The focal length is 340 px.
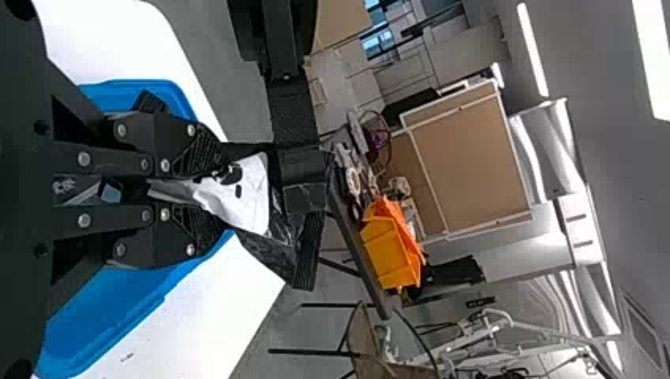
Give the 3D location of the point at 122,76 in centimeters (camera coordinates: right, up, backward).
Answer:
(-32.4, 16.6, -50.7)

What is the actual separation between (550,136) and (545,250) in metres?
1.605

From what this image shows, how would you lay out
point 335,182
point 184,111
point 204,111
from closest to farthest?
point 184,111
point 204,111
point 335,182

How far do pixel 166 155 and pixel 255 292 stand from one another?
20.66 inches

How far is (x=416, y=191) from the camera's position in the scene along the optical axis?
348.8 centimetres

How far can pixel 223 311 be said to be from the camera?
0.542 m

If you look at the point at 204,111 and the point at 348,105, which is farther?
the point at 348,105

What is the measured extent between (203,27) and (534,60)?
157.85 inches

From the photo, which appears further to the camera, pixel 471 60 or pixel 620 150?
pixel 471 60

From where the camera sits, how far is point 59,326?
12.67 inches

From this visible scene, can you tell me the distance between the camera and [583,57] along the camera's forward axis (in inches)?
134.50

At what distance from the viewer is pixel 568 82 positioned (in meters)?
3.895

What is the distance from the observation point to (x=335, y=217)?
50.71 inches

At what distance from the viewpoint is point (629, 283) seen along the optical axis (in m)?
3.920

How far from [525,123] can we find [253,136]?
2856 mm

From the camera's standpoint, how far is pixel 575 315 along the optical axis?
4.201 metres

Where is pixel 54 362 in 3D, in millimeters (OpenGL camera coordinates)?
(-219, -134, -261)

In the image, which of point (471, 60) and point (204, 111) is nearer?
point (204, 111)

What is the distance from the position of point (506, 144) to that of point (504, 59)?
2.571 meters

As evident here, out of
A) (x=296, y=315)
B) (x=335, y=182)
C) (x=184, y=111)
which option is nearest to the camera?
(x=184, y=111)

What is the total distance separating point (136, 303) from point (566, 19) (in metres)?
4.450

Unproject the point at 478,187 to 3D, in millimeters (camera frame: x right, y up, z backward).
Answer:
(1344, 8, -3346)

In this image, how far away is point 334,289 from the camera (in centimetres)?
278.8
